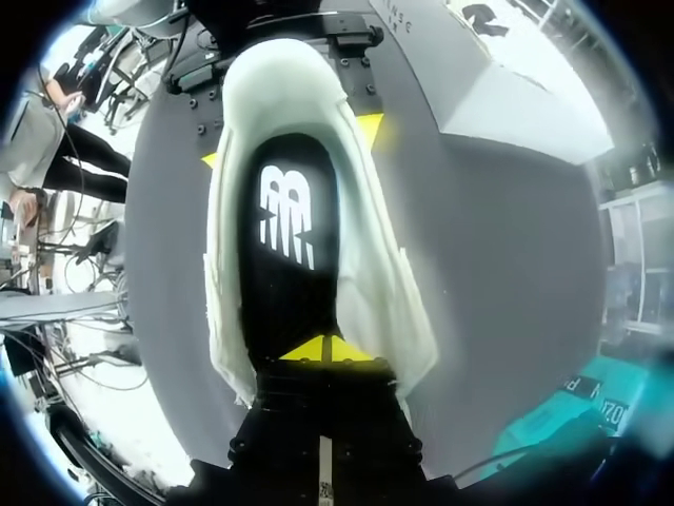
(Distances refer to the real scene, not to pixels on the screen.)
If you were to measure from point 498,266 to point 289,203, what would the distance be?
18.3cm

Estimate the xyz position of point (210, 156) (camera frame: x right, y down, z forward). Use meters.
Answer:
(-0.074, -0.060, 0.113)

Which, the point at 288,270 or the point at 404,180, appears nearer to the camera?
the point at 288,270

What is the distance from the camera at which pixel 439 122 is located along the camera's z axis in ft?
0.533

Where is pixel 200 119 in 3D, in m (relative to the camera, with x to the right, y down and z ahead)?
(-0.081, -0.084, 0.103)

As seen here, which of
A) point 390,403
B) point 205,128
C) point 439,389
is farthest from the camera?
point 439,389

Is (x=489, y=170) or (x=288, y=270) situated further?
(x=489, y=170)

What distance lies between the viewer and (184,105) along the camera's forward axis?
0.605 feet

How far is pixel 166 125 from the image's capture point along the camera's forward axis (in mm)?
185

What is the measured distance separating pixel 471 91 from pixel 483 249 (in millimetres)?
131

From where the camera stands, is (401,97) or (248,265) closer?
(248,265)

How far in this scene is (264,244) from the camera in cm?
10.7

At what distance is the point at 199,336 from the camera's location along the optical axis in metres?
0.169

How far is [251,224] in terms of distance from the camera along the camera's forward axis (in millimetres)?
105

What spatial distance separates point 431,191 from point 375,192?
0.347 ft

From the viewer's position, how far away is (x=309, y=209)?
0.109m

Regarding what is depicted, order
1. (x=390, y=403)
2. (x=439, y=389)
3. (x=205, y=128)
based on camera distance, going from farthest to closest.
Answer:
(x=439, y=389), (x=205, y=128), (x=390, y=403)

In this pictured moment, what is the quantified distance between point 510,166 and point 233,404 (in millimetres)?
366

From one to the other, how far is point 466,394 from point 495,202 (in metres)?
0.184

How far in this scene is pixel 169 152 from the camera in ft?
0.595

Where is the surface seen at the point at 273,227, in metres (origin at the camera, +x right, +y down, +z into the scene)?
(-0.028, -0.013, 0.106)

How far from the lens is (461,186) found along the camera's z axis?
0.534ft

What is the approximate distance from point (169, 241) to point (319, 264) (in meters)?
0.164
